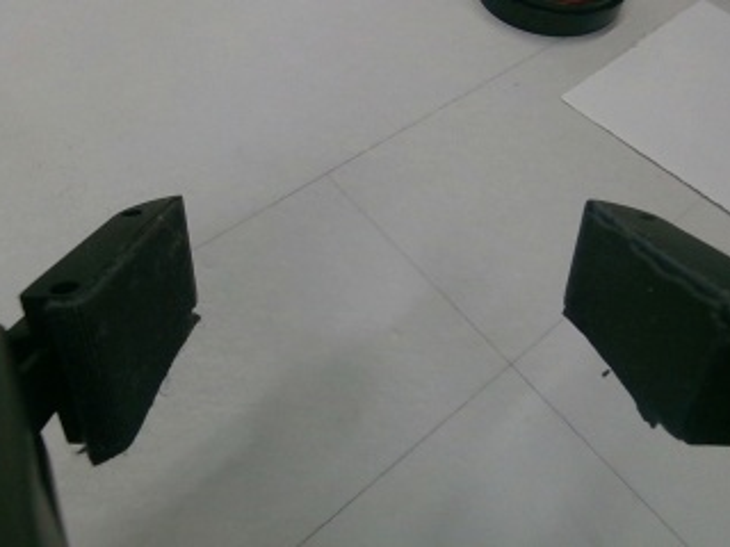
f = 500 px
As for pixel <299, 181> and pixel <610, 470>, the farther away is pixel <299, 181>.
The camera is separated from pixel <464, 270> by six inches.
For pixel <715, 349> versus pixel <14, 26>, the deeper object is pixel <14, 26>.
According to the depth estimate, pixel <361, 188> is seven inches from the camera.
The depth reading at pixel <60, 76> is eight inches.
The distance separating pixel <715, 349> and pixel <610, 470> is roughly three inches.
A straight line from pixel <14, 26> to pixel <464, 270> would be nine inches long.
